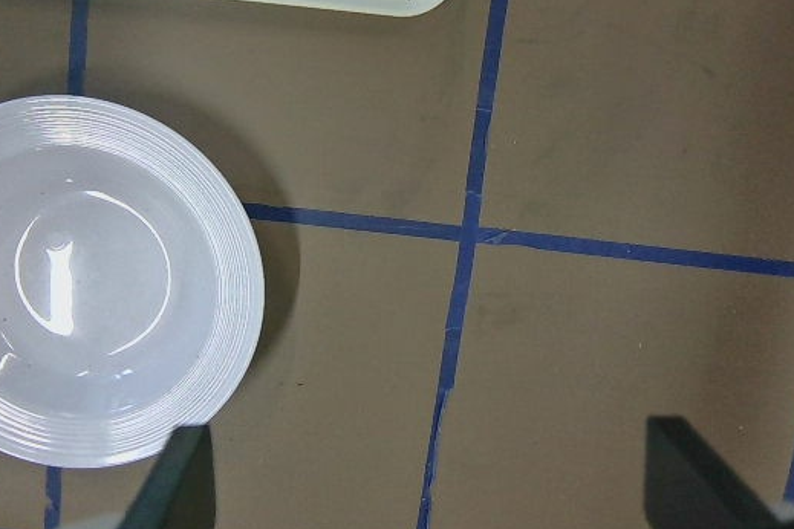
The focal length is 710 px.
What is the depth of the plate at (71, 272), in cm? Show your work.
Real span ≈ 22.2 cm
Edges: (71, 97), (71, 465)
Span in pixels = 465 - 97 = 368 px
Distance = focal length * real span / span in pixels = 710 * 22.2 / 368 = 42.8 cm
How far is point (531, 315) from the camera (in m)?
0.447
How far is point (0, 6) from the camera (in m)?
0.416
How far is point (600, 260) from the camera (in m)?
0.441
